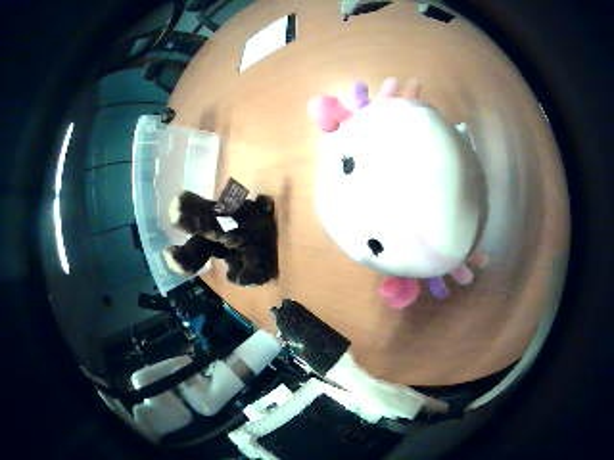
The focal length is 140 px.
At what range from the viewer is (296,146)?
16.9 centimetres

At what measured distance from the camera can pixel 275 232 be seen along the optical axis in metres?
0.22

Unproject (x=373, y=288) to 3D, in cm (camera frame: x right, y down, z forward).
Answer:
(8.6, 7.6, 15.7)

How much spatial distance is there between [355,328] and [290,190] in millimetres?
224

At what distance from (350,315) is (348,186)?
18.9 cm

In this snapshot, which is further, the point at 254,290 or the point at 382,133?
the point at 254,290

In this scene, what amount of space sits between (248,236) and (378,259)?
0.16 meters

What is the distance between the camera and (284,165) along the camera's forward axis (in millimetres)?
184

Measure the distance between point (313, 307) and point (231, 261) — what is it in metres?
0.16

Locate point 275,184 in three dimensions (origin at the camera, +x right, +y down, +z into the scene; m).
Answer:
(-0.039, -0.059, 0.199)

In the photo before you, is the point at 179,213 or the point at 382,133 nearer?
the point at 382,133

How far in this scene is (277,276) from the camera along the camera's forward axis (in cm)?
23.9

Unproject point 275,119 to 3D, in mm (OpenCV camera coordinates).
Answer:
(-40, -153, 175)

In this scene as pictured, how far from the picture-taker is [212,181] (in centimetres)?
27.7

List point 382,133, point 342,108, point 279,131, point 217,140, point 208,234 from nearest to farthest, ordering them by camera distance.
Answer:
point 382,133
point 342,108
point 208,234
point 279,131
point 217,140

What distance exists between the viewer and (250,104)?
0.630 ft

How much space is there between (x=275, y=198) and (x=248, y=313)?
333 millimetres

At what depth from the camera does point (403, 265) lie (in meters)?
0.07

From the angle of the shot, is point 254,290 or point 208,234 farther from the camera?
point 254,290

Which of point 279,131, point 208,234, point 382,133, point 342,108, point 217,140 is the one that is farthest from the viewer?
point 217,140

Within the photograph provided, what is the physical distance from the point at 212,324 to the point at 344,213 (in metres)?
0.88

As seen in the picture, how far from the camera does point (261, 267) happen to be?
0.683 ft

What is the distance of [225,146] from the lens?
24.5cm
